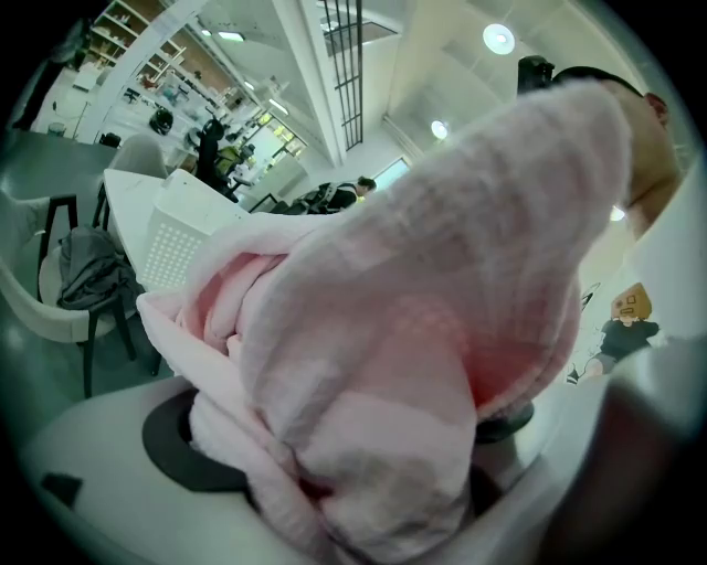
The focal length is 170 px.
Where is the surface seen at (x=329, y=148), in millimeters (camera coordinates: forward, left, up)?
(3783, 656, 3768)

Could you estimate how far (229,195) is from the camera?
1.49 metres

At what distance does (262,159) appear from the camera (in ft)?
15.35

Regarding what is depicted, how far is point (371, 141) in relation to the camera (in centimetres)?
455.8

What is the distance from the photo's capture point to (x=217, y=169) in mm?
1289

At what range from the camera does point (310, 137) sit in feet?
14.81

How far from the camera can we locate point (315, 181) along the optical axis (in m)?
4.88

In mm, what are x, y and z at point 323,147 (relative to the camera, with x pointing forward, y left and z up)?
(4519, 1008, 4571)

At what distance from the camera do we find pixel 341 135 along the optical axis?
350.4 cm

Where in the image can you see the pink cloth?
(419, 331)

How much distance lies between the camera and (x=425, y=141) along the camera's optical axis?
4.11 m
